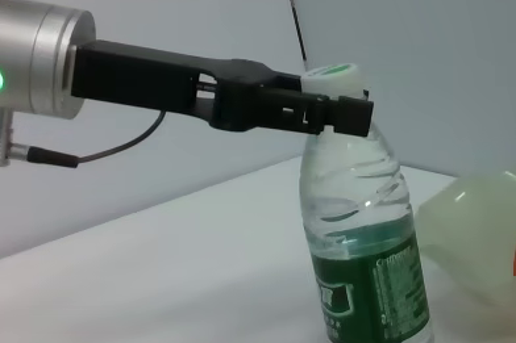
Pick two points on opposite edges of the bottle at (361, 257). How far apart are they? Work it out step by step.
Actual size: about 5.7 cm
Opposite edges: (314, 265), (417, 249)
Apparent size = sqrt((417 - 314)^2 + (265 - 249)^2) = 104 px
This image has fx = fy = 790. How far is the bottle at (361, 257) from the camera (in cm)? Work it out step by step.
Distance = focal length * actual size / apparent size = 790 * 5.7 / 104 = 43.3 cm
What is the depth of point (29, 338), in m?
0.605
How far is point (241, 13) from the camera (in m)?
0.928
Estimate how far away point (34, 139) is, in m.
0.825
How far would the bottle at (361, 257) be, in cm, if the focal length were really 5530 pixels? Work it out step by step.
Distance = focal length * actual size / apparent size = 5530 * 5.7 / 104 = 303.1 cm
